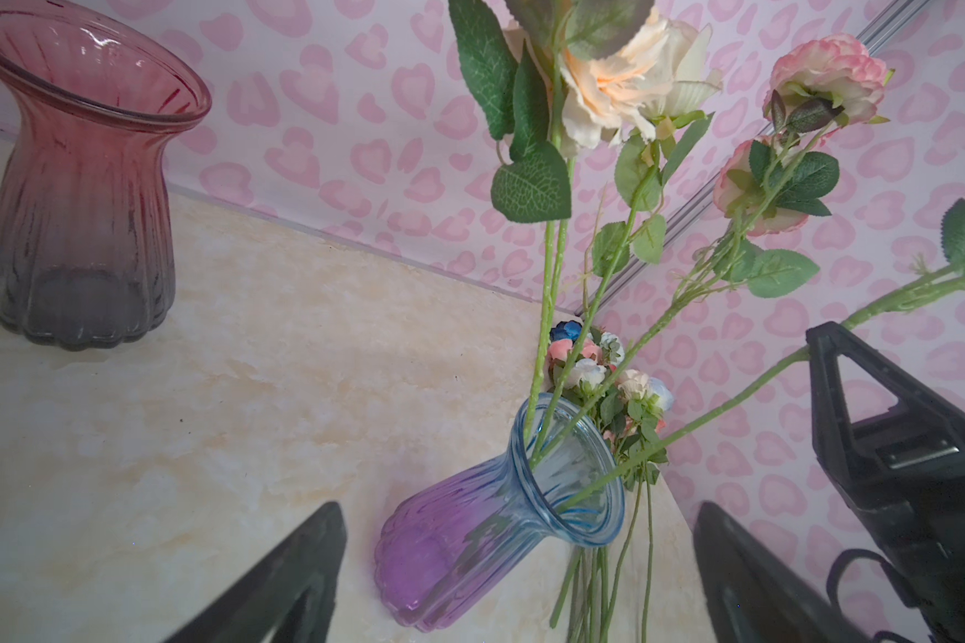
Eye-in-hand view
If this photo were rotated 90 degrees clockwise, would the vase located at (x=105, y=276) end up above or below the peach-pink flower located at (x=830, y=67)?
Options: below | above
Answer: above
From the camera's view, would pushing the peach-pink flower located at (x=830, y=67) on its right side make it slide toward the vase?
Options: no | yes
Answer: yes
